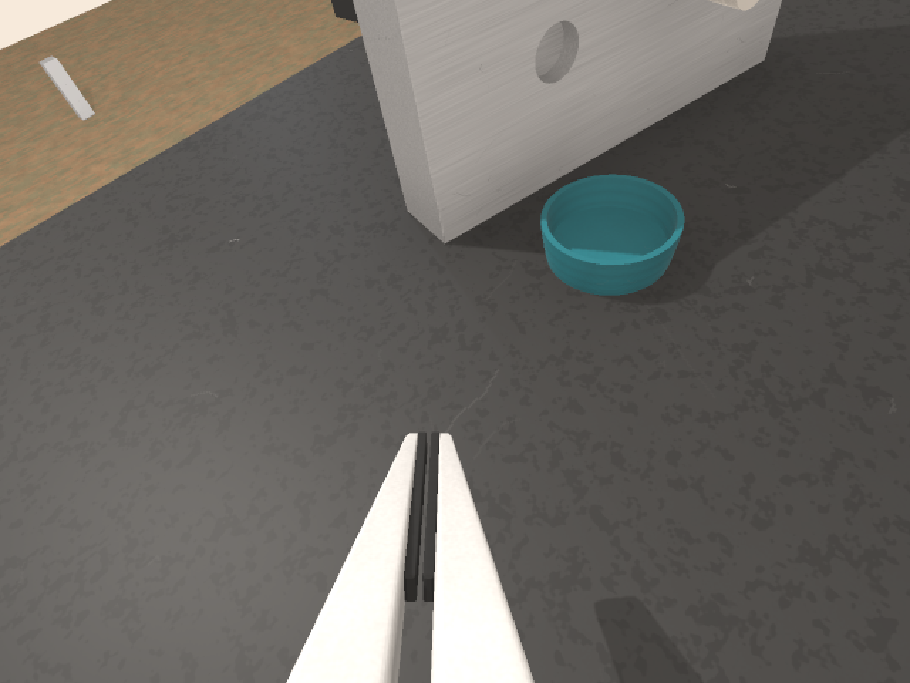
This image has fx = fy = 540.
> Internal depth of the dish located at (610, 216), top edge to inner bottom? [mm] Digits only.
14
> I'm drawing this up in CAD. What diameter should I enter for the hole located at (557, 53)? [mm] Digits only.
23
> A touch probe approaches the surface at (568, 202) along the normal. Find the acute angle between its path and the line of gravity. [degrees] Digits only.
85
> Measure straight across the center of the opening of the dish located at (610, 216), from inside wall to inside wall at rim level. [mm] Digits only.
50
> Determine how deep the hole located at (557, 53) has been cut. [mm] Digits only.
9
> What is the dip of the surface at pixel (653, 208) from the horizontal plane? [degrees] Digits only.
83
